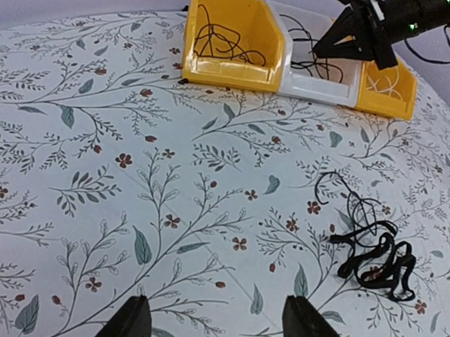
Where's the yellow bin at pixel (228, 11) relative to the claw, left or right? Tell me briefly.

With the gripper as reference, the yellow bin at pixel (228, 11) sits to the right.

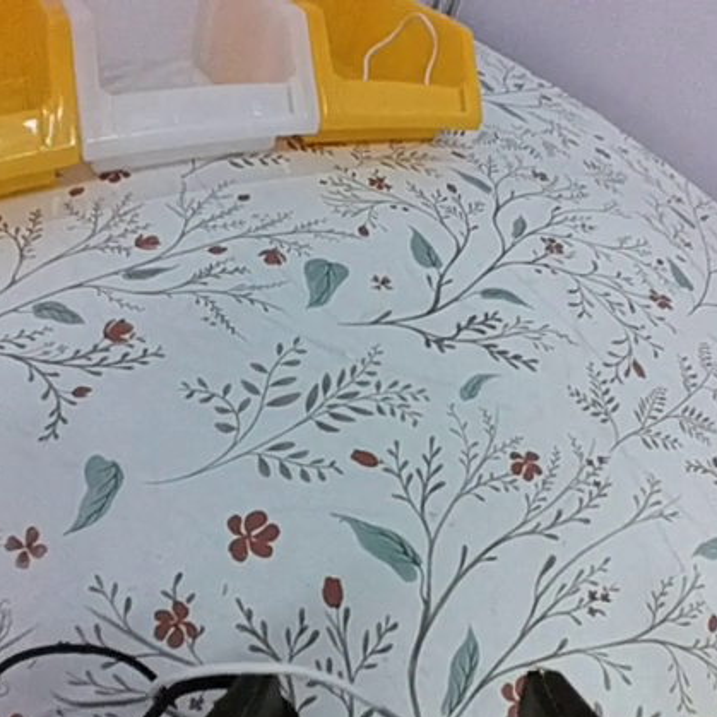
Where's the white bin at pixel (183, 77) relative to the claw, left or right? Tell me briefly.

With the gripper as reference, the white bin at pixel (183, 77) sits to the left.

